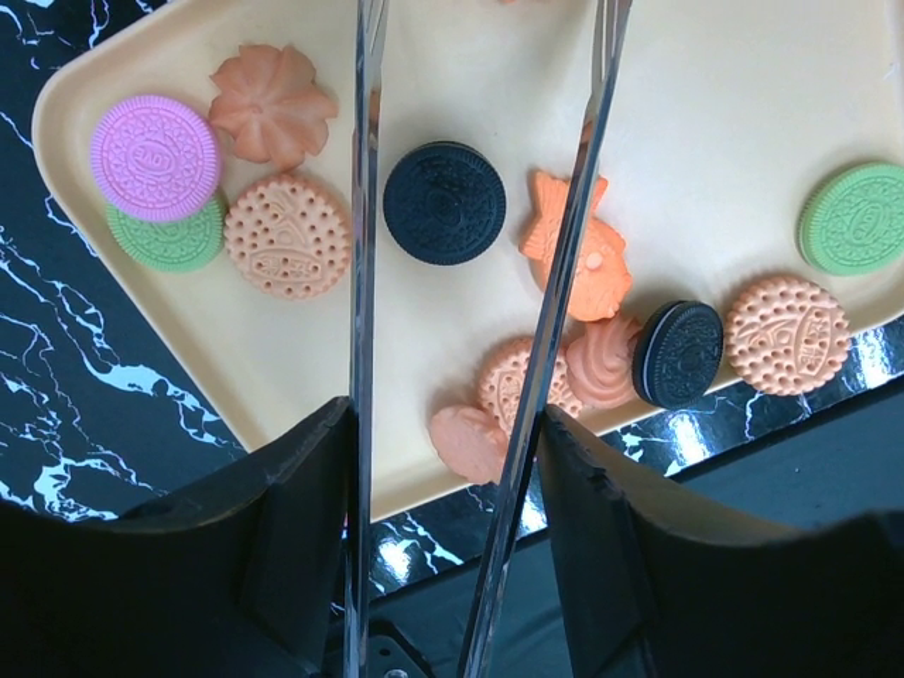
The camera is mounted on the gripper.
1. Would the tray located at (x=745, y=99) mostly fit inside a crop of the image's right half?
Yes
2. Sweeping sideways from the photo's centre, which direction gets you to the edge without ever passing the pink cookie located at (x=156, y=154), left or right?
Right
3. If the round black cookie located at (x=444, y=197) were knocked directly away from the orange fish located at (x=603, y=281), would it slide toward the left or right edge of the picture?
Left
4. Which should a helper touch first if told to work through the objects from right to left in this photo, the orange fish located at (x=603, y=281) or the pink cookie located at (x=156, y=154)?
The orange fish
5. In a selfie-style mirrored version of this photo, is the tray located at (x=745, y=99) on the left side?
Yes
